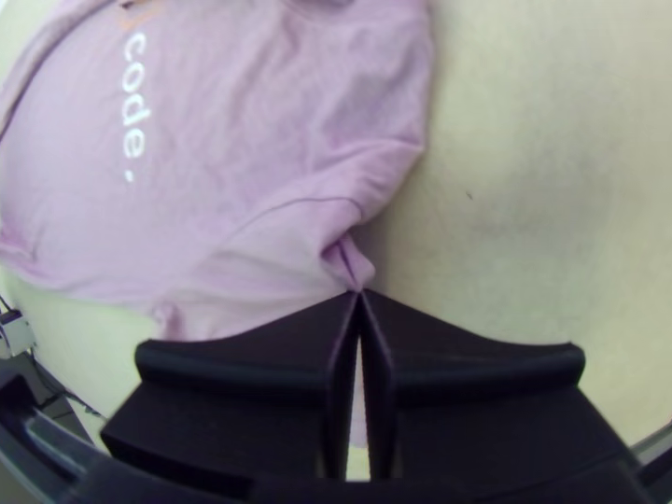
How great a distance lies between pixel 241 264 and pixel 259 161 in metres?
0.052

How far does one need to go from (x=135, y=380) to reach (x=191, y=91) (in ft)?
0.851

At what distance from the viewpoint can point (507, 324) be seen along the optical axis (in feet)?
0.476

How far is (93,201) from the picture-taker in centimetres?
19.8

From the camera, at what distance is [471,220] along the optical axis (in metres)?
0.136

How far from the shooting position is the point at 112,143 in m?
0.179

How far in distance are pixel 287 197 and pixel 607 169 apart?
0.157m

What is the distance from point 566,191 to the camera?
0.120 metres

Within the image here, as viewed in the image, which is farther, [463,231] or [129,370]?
[129,370]

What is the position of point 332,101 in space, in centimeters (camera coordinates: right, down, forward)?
(-0.2, -6.8, 13.5)

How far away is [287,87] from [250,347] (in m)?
0.129

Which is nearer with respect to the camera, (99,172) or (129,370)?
(99,172)

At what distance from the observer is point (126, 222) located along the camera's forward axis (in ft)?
0.627

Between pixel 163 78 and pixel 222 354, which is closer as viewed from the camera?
pixel 222 354

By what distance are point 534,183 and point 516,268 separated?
1.63 inches

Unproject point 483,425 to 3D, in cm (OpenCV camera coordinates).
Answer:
(2.1, 2.6, 3.8)

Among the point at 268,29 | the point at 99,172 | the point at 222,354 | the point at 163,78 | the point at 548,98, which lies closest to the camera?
the point at 222,354

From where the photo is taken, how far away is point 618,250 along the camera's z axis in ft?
0.390

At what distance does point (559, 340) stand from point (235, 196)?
19.2 cm

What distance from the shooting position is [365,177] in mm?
122

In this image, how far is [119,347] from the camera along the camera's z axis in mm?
238

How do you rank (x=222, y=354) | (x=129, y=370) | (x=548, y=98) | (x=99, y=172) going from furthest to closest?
(x=129, y=370) > (x=99, y=172) > (x=548, y=98) > (x=222, y=354)

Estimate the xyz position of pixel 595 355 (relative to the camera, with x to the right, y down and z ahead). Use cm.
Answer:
(14.9, 6.7, 13.6)
